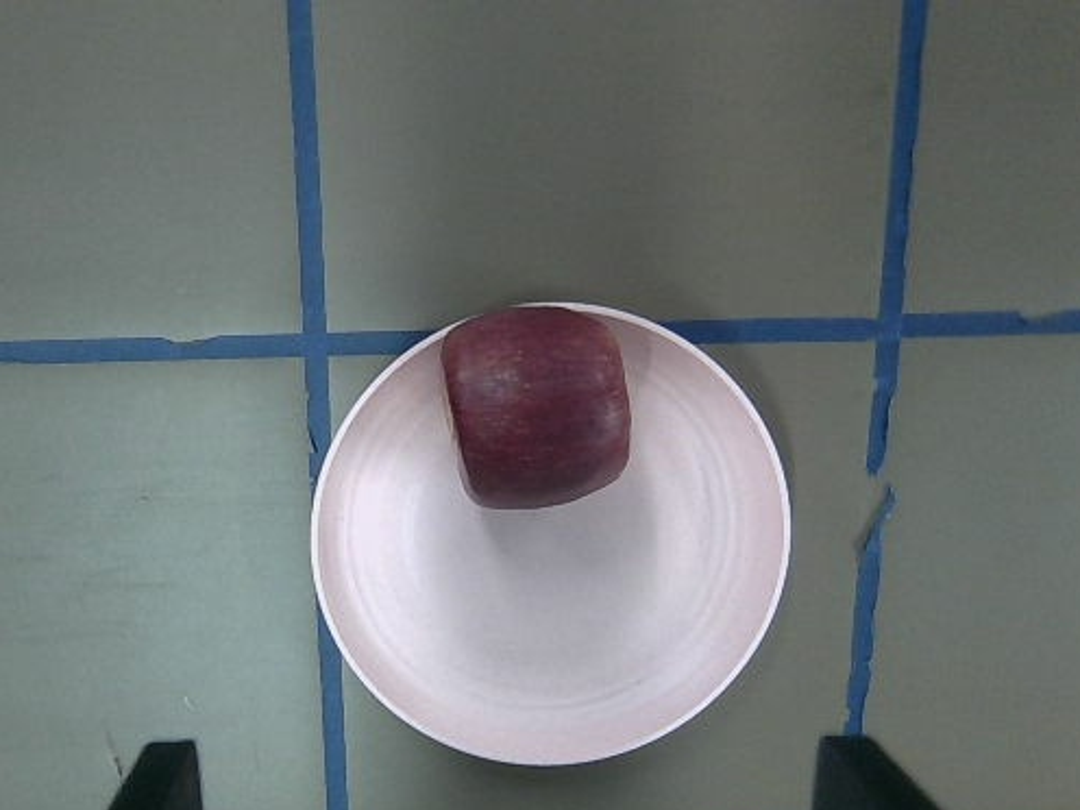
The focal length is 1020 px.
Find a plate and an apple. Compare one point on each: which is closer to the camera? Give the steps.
Plate: pixel (547, 636), depth ≈ 45.5 cm
Apple: pixel (532, 371), depth ≈ 35.6 cm
Comparison: 35.6 < 45.5
Closer to the camera: apple
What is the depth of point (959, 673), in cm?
46.0
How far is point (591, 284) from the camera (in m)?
0.423
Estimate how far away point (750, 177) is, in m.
0.412
